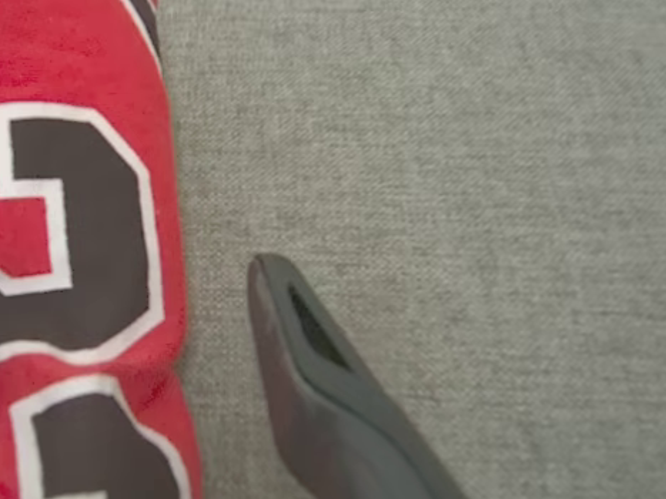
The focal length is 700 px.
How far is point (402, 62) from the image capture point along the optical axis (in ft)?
0.510

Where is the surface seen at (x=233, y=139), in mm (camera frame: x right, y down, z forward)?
(-20, -22, 141)

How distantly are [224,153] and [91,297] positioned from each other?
48 millimetres

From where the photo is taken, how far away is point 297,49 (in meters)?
0.155

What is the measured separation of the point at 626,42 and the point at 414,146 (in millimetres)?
52

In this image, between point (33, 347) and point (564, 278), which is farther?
point (564, 278)

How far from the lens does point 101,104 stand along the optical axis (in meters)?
0.112

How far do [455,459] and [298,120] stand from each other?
70 mm

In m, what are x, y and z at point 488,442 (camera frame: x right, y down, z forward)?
(0.023, 0.030, 0.117)

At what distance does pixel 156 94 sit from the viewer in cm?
12.0

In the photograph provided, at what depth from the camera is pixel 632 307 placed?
13.1cm

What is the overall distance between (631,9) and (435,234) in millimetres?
74

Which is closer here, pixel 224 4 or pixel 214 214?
pixel 214 214

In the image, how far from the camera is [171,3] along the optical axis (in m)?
0.161

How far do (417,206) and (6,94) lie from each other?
0.076m

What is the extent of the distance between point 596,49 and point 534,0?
0.059 feet

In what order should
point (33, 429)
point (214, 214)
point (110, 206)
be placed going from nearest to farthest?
1. point (33, 429)
2. point (110, 206)
3. point (214, 214)

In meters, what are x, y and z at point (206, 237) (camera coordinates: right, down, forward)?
(-0.023, -0.002, 0.129)

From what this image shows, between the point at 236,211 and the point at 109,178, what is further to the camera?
the point at 236,211

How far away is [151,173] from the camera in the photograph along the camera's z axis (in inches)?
4.49

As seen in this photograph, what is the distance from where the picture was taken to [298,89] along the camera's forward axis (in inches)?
5.87

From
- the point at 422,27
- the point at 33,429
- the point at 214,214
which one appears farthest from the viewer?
the point at 422,27

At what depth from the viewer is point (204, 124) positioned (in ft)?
0.466
